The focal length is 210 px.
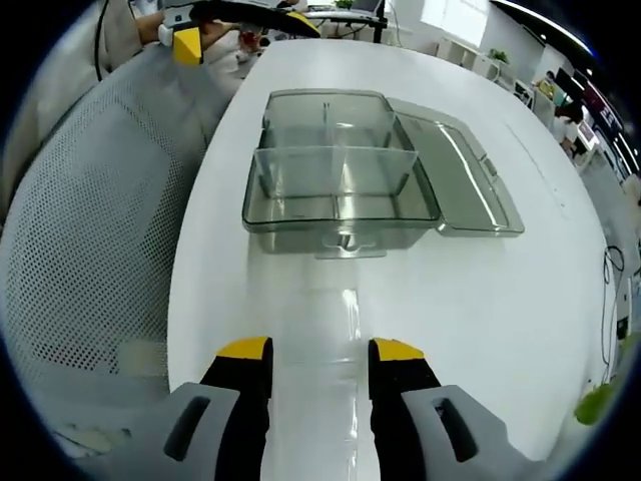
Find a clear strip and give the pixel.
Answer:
(352, 331)

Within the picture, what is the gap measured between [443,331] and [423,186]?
0.344ft

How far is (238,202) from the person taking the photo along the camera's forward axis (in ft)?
0.554

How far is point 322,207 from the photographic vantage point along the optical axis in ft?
0.543

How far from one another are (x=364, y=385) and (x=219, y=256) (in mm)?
138

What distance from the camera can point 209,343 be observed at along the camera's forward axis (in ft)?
0.400

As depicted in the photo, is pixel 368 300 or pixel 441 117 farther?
pixel 441 117

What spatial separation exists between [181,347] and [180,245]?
0.277 feet

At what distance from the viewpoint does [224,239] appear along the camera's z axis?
154 mm

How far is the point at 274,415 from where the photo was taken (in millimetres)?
103

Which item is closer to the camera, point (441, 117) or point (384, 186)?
point (384, 186)

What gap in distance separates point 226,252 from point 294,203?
66 millimetres

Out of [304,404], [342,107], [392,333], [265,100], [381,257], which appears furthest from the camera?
[265,100]

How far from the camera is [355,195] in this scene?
0.171 m

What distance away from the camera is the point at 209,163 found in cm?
19.0

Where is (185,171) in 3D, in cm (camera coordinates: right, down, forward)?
(-17.0, -9.2, 21.5)

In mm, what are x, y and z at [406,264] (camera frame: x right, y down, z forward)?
(63, 14, 149)

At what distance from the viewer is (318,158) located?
13.4 centimetres
